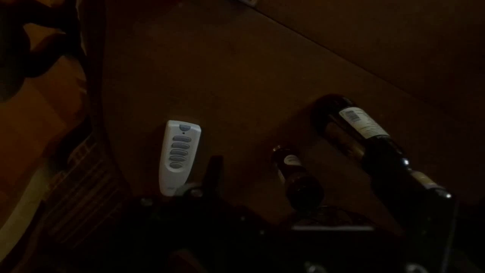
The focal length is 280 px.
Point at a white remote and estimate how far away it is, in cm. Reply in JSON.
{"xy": [182, 132], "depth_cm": 40.4}
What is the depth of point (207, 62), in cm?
38.0
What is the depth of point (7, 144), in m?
1.15
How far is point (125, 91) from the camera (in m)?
0.37
